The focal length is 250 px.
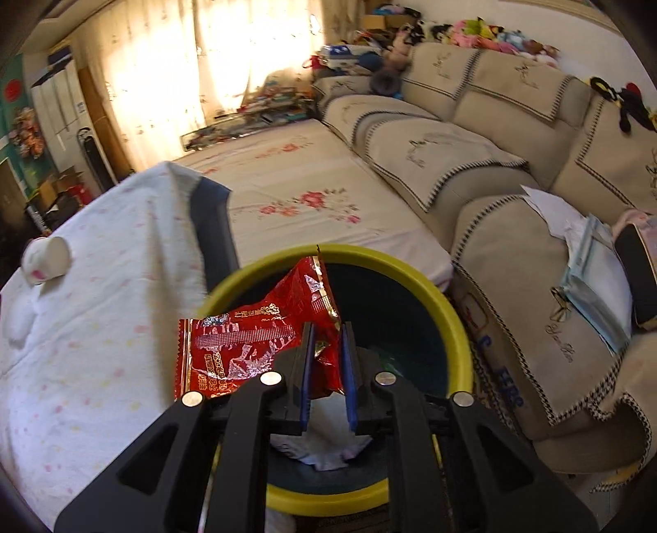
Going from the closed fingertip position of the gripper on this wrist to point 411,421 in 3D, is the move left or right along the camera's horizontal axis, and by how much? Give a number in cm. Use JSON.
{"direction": "right", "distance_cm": 2.1}

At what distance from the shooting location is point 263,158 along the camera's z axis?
1.534 metres

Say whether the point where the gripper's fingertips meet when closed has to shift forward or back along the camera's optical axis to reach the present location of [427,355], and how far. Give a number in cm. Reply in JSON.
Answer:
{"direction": "forward", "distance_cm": 7.4}

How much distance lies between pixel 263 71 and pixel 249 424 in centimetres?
277.2

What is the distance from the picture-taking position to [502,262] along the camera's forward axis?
1.760ft

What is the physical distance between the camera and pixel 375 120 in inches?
44.91

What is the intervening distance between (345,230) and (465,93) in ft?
3.671

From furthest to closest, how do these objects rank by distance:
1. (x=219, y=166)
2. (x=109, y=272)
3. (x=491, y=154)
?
(x=219, y=166) > (x=491, y=154) > (x=109, y=272)

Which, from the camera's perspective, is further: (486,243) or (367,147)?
(367,147)

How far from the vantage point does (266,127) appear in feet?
6.477

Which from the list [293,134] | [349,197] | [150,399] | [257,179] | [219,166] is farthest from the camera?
[293,134]

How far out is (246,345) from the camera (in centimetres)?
12.9

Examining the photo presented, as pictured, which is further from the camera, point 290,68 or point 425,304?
point 290,68

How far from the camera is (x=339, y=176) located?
1251 mm

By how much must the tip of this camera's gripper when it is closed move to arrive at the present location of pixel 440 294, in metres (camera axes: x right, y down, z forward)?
(0.096, -0.015, 0.068)

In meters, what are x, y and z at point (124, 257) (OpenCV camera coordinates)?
(-0.208, -0.011, 0.199)

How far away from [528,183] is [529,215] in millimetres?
322

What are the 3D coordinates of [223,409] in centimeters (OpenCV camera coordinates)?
(-3.1, 4.3, 6.3)

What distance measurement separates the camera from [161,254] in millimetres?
230

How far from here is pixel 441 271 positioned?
0.784 meters

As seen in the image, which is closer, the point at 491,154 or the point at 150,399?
the point at 150,399

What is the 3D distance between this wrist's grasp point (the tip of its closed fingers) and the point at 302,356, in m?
0.042

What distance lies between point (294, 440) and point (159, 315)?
174 millimetres

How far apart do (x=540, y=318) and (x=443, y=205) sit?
471 millimetres

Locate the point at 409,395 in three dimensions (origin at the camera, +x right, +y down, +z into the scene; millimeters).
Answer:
(25, 38, 65)

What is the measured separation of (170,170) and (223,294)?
23.2cm

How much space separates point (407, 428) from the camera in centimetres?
5.2
